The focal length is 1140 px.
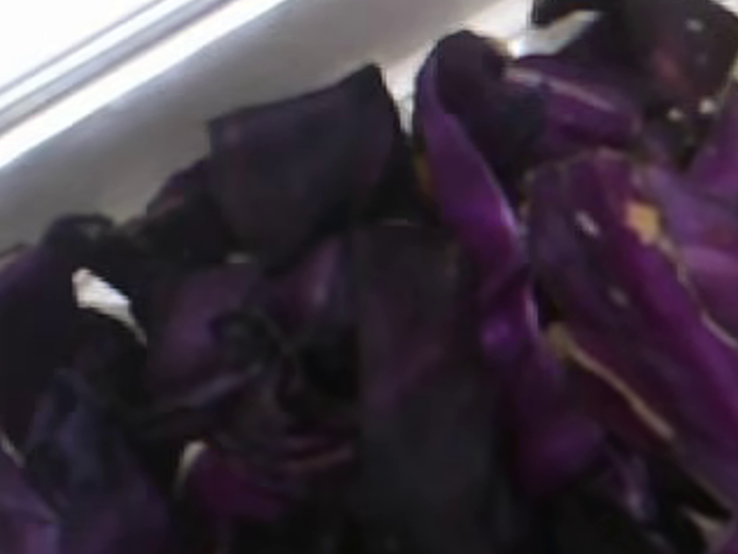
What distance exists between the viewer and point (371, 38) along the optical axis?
5.18 inches

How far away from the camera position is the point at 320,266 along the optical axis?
0.390 ft

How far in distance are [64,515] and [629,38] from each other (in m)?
0.08

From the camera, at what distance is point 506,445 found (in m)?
0.11

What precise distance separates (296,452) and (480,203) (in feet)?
0.10

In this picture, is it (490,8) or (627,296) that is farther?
(490,8)

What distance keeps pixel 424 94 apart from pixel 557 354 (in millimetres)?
31

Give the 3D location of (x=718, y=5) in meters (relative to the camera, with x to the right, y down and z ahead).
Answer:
(0.039, -0.030, 0.126)

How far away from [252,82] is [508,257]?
0.112 ft

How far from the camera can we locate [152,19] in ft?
0.49

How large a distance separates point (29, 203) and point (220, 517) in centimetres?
3.9

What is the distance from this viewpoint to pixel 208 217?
0.12 m

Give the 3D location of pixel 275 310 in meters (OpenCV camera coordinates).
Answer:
(-0.010, 0.004, 0.120)

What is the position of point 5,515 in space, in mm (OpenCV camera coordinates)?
(-37, 25, 120)

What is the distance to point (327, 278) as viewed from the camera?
0.390 ft

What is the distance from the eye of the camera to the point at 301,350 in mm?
119

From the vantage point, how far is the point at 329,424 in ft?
0.39

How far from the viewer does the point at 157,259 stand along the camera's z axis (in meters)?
0.12

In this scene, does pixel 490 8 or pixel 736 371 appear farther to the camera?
pixel 490 8
